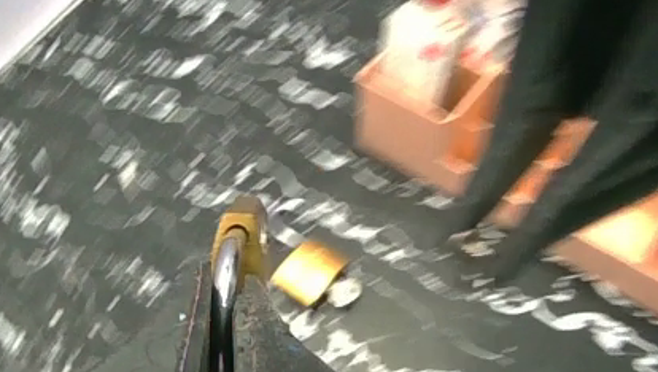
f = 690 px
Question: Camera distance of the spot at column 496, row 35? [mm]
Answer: 626 millimeters.

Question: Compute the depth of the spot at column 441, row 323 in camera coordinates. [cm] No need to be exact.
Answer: 54 centimeters.

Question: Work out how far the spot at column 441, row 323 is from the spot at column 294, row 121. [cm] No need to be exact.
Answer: 23 centimeters.

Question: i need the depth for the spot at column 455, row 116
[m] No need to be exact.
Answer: 0.55 meters.

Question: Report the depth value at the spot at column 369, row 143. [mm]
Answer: 626 millimeters.

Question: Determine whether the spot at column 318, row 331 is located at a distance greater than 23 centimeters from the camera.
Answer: Yes.

